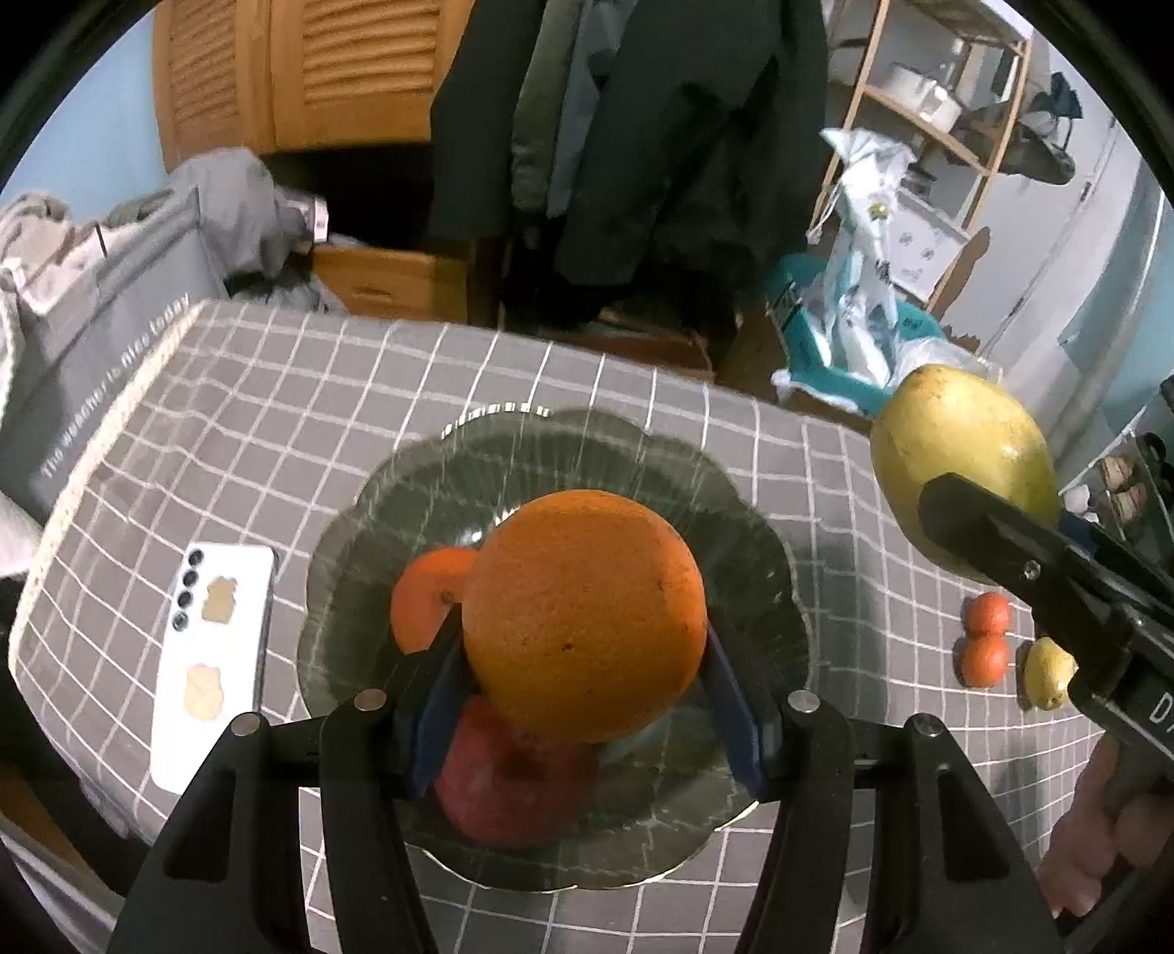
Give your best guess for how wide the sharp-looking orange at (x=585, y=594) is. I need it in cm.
Approximately 5.3 centimetres.
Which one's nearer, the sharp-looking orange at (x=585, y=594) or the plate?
It's the sharp-looking orange.
